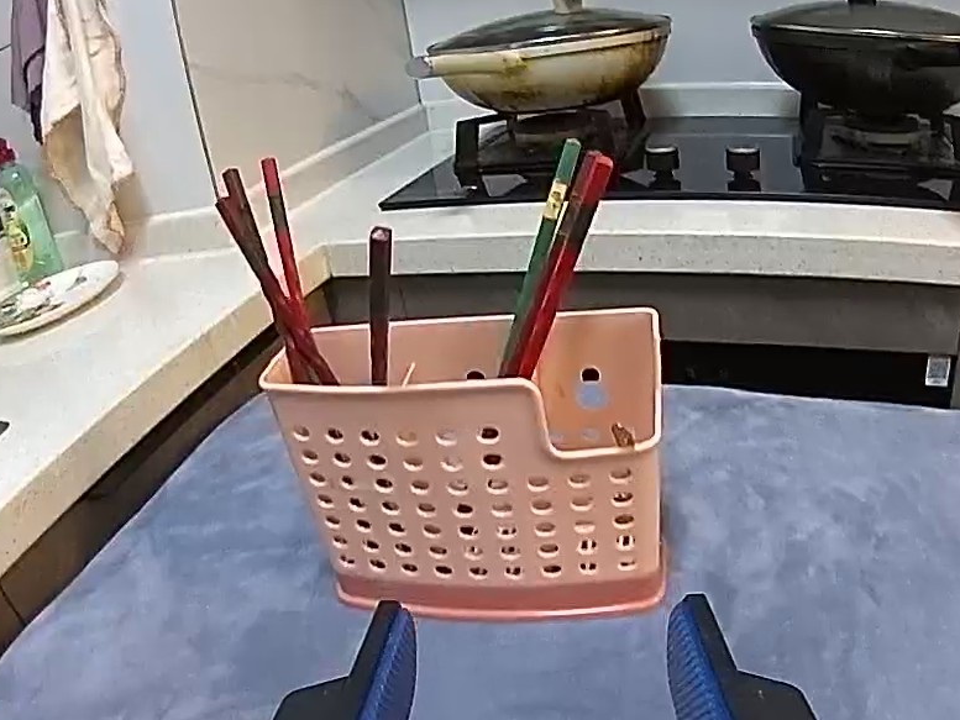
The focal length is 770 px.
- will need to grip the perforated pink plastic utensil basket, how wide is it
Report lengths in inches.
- 7.0 inches
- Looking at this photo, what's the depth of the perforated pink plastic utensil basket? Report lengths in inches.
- 14.0 inches
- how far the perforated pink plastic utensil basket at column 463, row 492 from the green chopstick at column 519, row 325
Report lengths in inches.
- 3.2 inches
